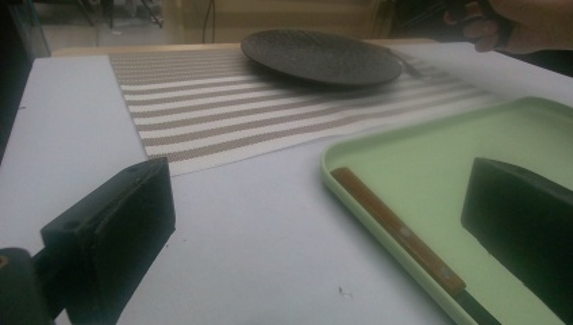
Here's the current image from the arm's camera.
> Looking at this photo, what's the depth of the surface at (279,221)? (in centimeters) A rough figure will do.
18 cm
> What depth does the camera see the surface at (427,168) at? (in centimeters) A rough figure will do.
24 cm
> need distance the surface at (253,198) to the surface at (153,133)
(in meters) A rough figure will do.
0.11 m
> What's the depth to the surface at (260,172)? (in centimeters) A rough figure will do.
21 cm
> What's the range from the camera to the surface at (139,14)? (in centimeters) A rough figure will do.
313 cm
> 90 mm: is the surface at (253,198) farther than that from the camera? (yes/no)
yes
